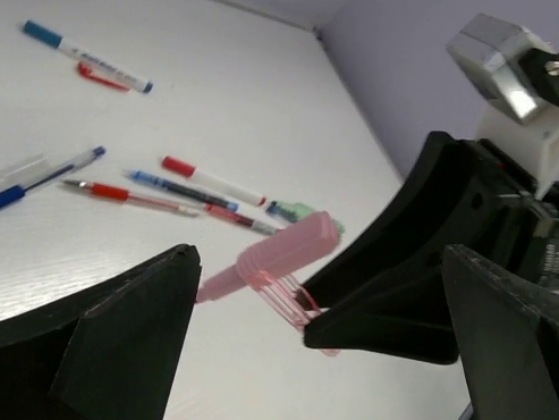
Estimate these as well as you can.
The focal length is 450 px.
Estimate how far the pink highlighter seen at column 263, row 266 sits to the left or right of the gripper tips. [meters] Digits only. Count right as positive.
-0.027
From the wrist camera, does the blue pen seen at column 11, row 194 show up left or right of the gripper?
left
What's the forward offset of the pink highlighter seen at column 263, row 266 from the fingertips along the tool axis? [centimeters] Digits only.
2.2
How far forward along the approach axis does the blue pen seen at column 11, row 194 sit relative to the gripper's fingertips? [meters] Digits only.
0.127
